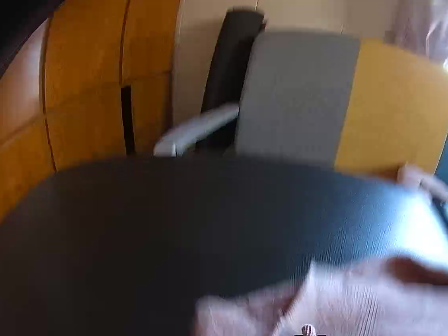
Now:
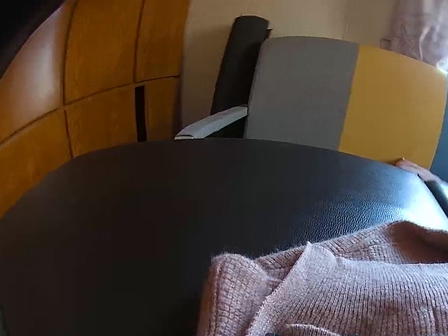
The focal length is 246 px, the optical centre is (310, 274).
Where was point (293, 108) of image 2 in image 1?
[290, 107]
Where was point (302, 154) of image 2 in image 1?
[299, 177]
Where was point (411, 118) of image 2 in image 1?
[416, 120]
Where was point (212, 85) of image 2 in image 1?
[203, 81]
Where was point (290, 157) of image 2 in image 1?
[284, 181]
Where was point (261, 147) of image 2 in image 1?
[250, 167]
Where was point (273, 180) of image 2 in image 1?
[264, 223]
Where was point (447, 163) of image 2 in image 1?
out of view
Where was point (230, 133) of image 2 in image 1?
[221, 134]
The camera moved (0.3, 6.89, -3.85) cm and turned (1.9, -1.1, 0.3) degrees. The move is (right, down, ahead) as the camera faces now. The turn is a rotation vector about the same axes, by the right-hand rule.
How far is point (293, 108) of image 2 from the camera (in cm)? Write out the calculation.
In image 1: (290, 107)
Lens distortion: too large to triangulate
Depth by eye ≈ 74.2 cm
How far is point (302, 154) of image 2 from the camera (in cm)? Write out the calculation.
In image 1: (299, 177)
Lens distortion: too large to triangulate
Depth by eye ≈ 35.1 cm
